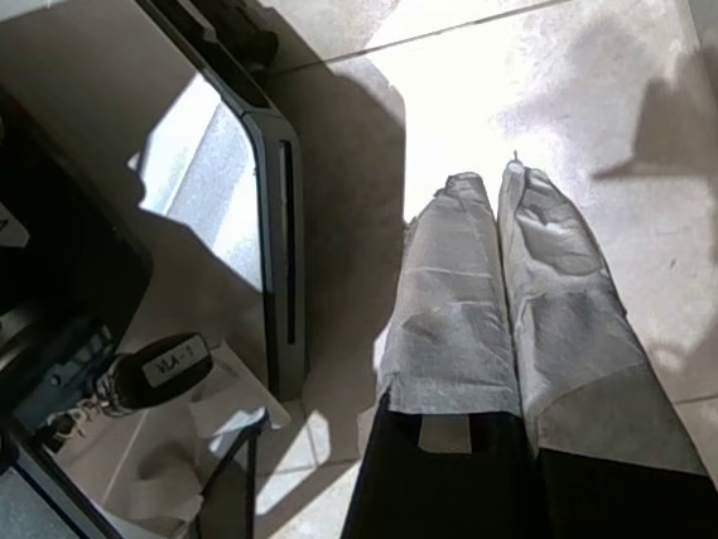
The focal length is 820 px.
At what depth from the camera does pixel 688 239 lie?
23.93 inches

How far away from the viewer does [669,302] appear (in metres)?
0.62

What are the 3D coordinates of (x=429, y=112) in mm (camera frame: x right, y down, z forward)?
(57, -124, 642)

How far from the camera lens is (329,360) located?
27.56 inches

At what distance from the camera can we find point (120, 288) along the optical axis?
1.534 feet

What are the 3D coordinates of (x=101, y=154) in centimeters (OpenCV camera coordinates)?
(-13.8, -6.3, 45.5)

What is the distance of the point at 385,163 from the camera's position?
657mm

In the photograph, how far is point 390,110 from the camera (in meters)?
0.65

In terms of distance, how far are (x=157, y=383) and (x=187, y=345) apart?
0.02 m

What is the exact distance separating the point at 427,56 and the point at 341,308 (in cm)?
21.7

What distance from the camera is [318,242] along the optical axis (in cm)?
68.2

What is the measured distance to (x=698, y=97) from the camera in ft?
1.93

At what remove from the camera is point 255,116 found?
1.437 feet

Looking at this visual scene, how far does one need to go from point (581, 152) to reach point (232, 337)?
0.32 metres

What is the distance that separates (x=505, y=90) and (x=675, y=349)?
0.24 meters

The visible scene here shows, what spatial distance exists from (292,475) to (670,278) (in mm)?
357

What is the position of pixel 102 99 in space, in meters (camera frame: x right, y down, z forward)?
(-0.136, -0.092, 0.448)
